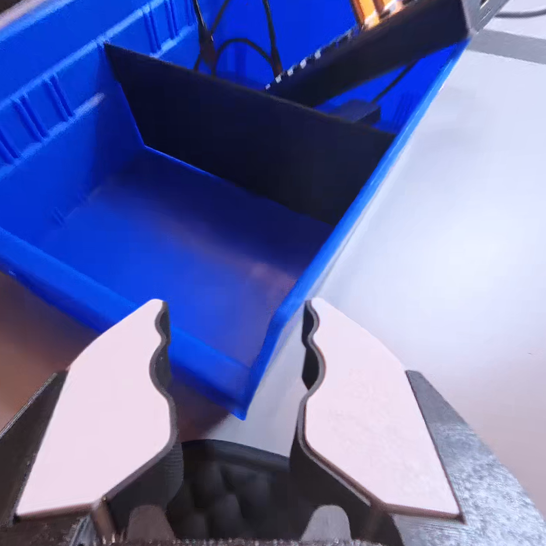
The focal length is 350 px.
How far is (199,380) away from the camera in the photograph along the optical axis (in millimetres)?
141

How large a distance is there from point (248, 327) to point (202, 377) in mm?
75

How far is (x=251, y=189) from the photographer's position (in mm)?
270

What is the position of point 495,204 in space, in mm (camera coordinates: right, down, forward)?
(157, -44, 283)

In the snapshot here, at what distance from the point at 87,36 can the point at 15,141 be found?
0.262 feet

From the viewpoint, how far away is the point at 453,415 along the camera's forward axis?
79mm

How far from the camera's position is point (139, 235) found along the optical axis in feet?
0.801

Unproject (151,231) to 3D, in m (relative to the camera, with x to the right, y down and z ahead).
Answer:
(-0.088, -0.027, 0.247)

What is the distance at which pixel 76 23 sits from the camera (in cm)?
22.3

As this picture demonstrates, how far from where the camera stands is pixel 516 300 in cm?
23.4

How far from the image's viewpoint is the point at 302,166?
22.9cm

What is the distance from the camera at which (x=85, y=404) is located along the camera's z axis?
0.242ft

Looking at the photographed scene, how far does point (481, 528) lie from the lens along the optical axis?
0.185 ft

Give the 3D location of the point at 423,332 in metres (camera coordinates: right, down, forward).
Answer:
(0.087, 0.038, 0.217)
